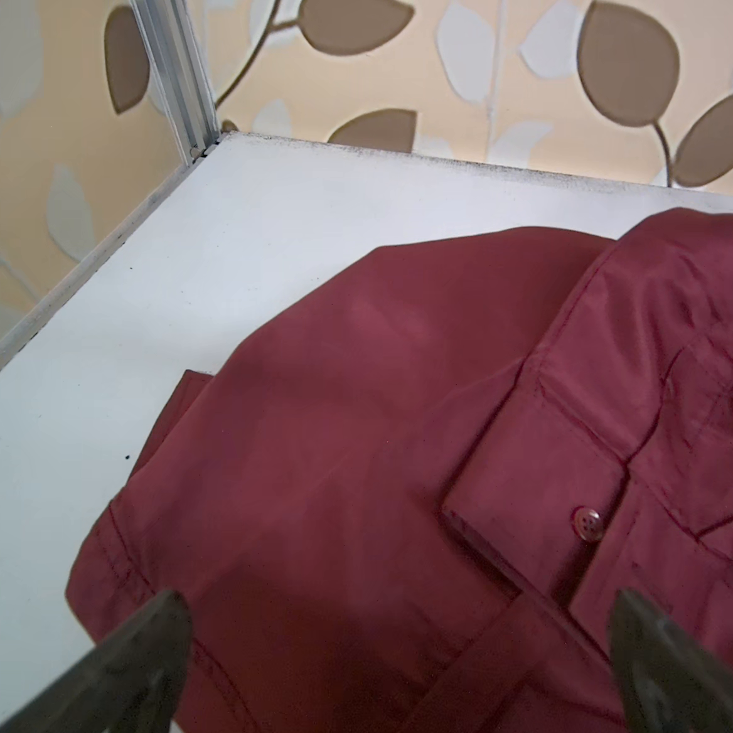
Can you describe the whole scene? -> A dark red, button-up garment lies loosely folded on a white surface, with a button visible on its cuff. Behind it are cream walls patterned with brown and pale leaves, and a metallic strip runs up the corner. Two blurry dark gripper tips show at the bottom edge.
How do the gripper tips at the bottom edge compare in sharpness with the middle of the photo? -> They are blurry and out of focus.
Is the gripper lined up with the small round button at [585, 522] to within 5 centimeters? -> nope
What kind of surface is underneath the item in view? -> It is a flat white surface with a few small dark specks.
